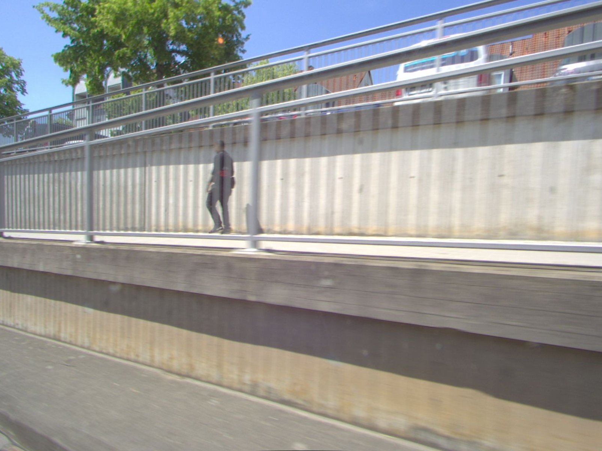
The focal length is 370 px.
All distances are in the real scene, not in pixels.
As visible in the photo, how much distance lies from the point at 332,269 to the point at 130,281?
220 centimetres

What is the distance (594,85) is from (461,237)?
381 centimetres

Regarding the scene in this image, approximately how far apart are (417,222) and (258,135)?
366 cm

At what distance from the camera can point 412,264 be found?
92.4 inches

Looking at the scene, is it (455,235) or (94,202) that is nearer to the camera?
(94,202)

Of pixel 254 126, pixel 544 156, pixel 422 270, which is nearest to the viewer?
pixel 422 270

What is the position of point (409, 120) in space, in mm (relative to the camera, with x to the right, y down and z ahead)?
(692, -644, 2362)

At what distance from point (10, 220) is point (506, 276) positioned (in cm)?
633

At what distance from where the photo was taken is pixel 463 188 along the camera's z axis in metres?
5.47

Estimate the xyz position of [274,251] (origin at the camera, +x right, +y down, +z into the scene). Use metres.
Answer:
(-0.23, 0.21, 3.13)

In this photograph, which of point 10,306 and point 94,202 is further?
point 10,306

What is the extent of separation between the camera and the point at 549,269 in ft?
7.05

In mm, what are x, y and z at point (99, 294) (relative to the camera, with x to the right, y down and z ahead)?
(-2228, 729, 4071)

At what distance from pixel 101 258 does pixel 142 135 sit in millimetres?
1306

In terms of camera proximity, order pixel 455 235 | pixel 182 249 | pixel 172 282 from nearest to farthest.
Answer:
pixel 172 282
pixel 182 249
pixel 455 235

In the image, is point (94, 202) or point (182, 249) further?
point (94, 202)

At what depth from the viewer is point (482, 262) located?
247 cm

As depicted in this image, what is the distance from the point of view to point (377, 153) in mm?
6142

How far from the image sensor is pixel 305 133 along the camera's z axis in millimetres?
2760

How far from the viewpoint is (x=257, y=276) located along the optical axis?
2750mm

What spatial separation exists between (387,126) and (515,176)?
3.61 meters

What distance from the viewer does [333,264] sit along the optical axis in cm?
247

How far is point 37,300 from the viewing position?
4.80 meters
